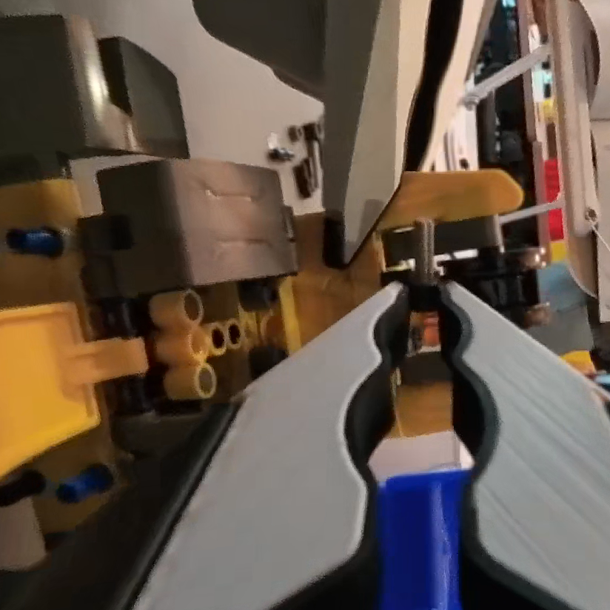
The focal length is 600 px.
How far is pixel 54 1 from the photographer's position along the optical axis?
182 millimetres

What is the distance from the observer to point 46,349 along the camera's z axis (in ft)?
0.363

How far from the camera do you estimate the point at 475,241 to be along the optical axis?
0.146 meters

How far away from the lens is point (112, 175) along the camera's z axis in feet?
0.404

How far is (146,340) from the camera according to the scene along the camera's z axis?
0.438 ft

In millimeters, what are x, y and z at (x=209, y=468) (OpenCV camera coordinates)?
(-12, 23, 87)

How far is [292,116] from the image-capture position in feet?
0.991

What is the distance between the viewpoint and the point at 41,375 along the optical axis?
4.28 inches

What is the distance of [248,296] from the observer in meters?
0.152

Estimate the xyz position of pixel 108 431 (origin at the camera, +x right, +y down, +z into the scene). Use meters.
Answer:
(-0.037, 0.026, 0.129)

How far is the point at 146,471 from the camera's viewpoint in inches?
3.47
